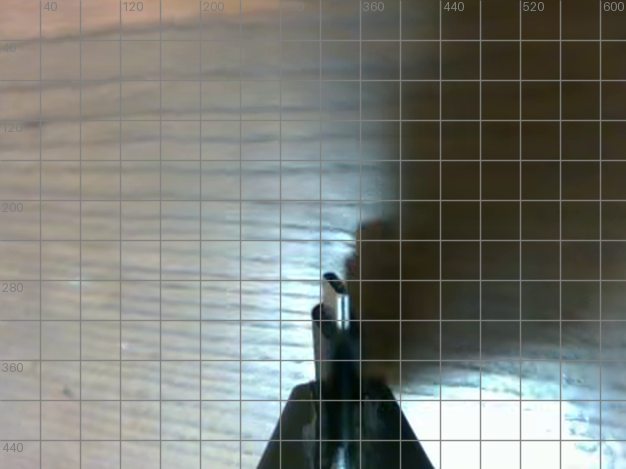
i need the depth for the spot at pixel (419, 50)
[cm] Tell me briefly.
Depth: 7.6 cm.
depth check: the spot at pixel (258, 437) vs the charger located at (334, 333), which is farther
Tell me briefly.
Looks like the spot at pixel (258, 437).
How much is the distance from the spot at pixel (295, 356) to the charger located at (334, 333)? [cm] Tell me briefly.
The distance is about 1.9 cm.
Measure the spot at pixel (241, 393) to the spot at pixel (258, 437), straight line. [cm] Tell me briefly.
Best guess: 1.2 cm.
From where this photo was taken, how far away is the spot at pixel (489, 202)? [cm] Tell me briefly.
8.1 cm.
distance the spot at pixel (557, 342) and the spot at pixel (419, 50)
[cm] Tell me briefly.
That's roughly 5.2 cm.
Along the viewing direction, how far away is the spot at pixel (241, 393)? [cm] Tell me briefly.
Roughly 11.4 cm.
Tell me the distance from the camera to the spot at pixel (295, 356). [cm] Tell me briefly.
I'd say 10.5 cm.
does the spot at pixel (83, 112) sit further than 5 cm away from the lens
yep
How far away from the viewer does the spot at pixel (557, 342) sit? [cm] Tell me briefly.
Somewhere near 8.5 cm.
